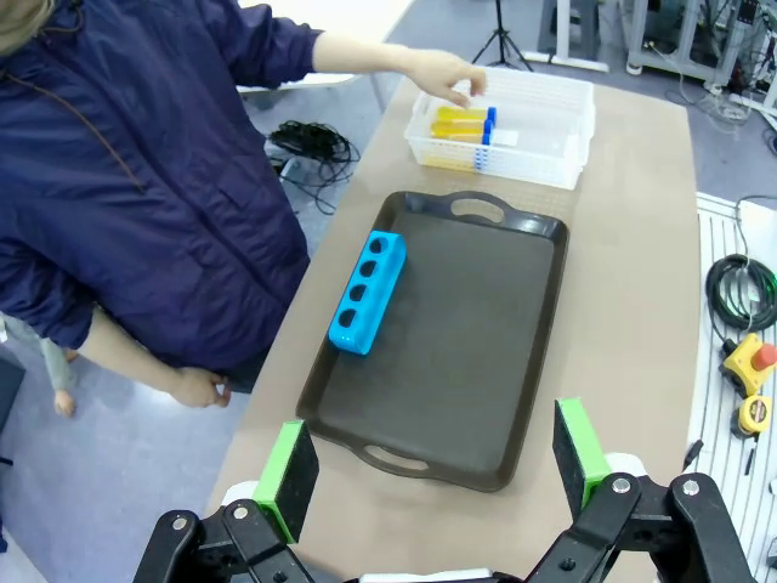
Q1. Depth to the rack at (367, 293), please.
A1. 576 millimetres

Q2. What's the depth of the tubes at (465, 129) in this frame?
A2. 719 millimetres

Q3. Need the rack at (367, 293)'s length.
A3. 175 millimetres

